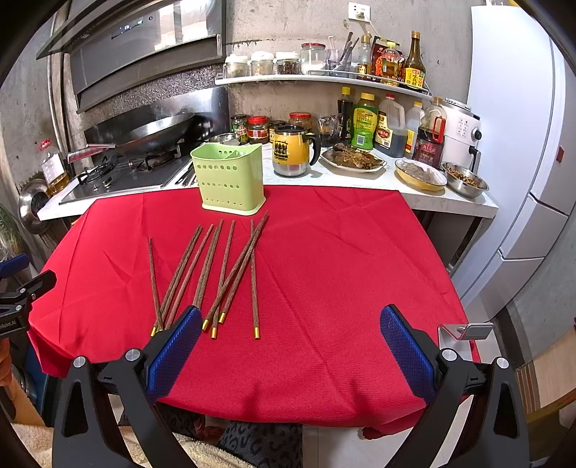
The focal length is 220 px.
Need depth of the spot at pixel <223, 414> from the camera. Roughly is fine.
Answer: Somewhere near 20 centimetres.
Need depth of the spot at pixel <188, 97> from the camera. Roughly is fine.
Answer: Somewhere near 72 centimetres.
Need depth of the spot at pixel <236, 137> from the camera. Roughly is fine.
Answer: Somewhere near 77 centimetres.
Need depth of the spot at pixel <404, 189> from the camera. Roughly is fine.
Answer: Somewhere near 57 centimetres.
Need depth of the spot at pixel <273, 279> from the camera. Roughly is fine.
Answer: Somewhere near 34 centimetres.
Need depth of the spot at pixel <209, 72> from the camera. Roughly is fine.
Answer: Somewhere near 65 centimetres.
